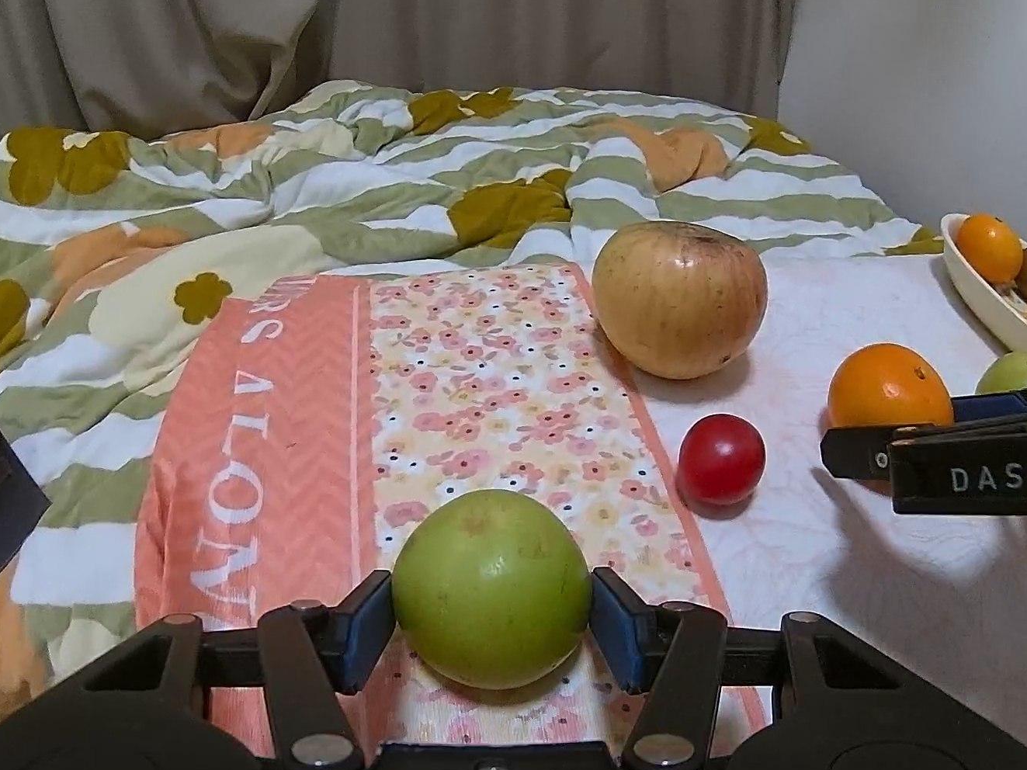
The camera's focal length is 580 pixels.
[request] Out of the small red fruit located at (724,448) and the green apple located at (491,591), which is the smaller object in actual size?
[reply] small red fruit
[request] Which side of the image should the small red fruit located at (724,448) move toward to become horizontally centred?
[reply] left
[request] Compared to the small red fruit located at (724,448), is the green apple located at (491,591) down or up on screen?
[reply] down
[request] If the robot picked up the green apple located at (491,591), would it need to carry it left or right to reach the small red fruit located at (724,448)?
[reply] right
